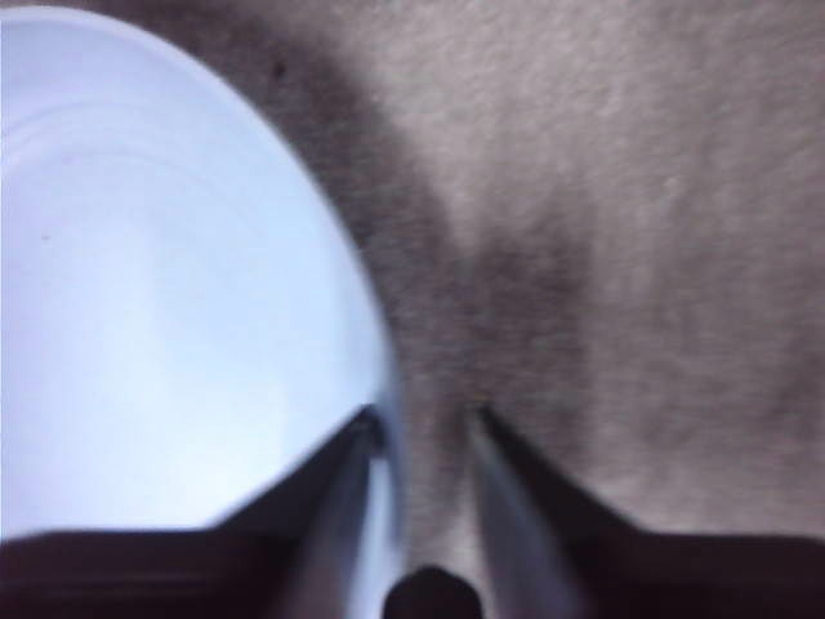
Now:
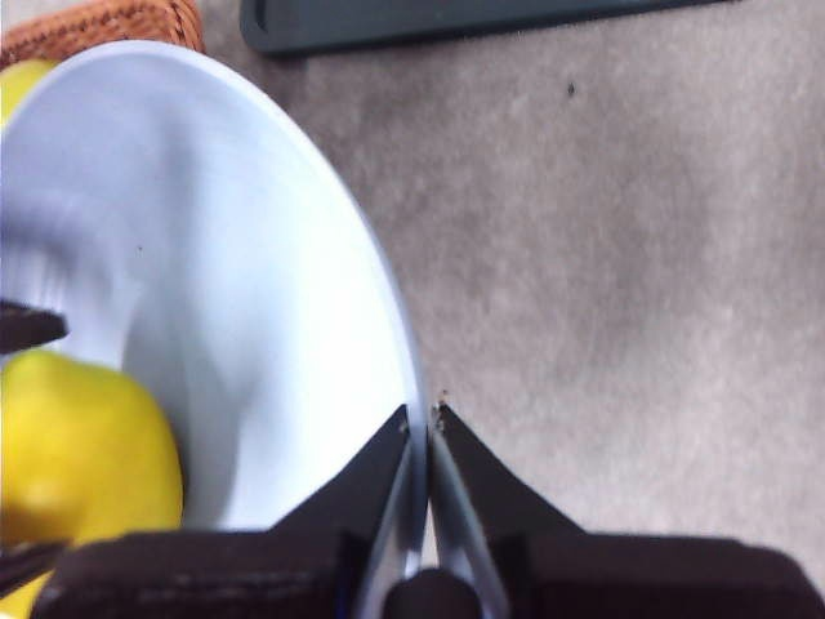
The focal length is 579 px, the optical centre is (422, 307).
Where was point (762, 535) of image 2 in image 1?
out of view
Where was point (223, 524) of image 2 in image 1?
out of view
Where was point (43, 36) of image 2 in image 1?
out of view
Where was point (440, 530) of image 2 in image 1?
on the gripper
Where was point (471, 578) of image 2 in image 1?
on the gripper
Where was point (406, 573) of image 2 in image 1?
moved
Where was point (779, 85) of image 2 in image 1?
[584, 87]
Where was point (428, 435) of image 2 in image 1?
on the gripper
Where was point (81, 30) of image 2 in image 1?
out of view
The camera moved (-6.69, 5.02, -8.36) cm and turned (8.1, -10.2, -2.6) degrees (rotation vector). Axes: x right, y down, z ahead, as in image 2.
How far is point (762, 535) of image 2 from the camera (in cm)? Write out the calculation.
Match in image 1: out of view, so can't triangulate
Depth by eye: about 19.7 cm
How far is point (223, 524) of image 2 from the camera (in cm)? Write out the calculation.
Match in image 1: out of view, so can't triangulate
Depth by eye: about 18.8 cm
